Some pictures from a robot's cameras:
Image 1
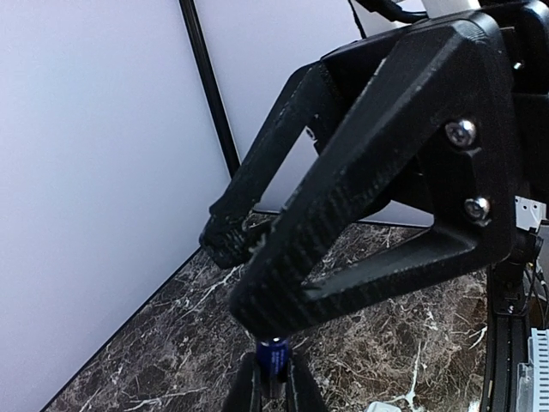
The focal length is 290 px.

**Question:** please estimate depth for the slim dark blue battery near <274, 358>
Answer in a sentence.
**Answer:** The range from the camera to the slim dark blue battery near <274, 358> is 82 millimetres.

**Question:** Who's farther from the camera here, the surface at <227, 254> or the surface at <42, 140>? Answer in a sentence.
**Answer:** Of the surface at <227, 254> and the surface at <42, 140>, the one sitting further away is the surface at <42, 140>.

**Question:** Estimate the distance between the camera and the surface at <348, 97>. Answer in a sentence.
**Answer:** The estimated depth of the surface at <348, 97> from the camera is 103 millimetres.

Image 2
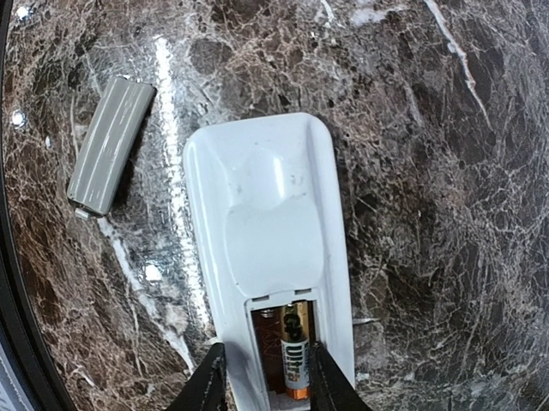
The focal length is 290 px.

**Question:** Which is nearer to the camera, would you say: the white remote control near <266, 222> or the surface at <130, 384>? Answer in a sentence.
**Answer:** Depth-wise, of the white remote control near <266, 222> and the surface at <130, 384>, the nearer is the white remote control near <266, 222>.

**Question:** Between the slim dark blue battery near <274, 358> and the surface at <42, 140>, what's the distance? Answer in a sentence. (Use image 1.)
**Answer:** distance from the slim dark blue battery near <274, 358> to the surface at <42, 140> is roughly 600 millimetres

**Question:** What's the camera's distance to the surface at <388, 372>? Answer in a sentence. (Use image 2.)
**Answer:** Looking through the camera, the surface at <388, 372> is about 113 millimetres away.

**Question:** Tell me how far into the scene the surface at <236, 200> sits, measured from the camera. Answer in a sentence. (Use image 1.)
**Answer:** The z-distance from the camera to the surface at <236, 200> is 95 millimetres.

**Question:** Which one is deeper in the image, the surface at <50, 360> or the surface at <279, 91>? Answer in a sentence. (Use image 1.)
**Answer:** Of the surface at <279, 91> and the surface at <50, 360>, the one with the larger depth is the surface at <279, 91>.

